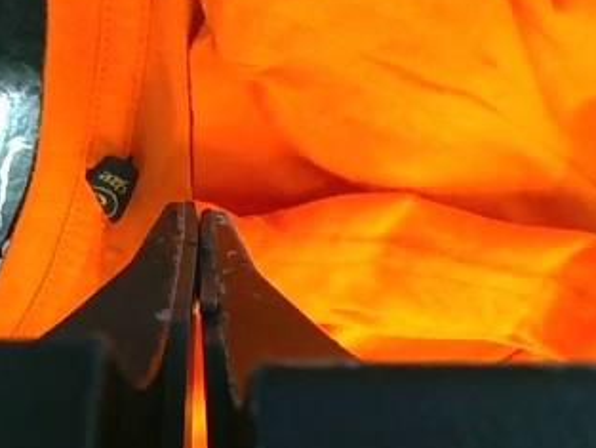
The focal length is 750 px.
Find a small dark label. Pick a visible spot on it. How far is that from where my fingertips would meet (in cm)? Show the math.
Where the fingertips would meet: pixel (201, 229), depth ≈ 14.9 cm
Small dark label: pixel (113, 182), depth ≈ 17.7 cm
Forward = object depth - fingertip depth = 17.7 - 14.9 = 2.8 cm
Right of the fingertips ≈ -2.1 cm
Down from the fingertips ≈ -0.8 cm
Distance = √(forward² + right² + down²) = √(2.8² + (-2.1)² + (-0.8)²) = 3.6 cm
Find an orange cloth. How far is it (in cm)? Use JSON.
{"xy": [501, 121], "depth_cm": 20.3}
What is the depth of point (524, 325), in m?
0.221
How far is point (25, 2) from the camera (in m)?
0.161
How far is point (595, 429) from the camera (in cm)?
3.2
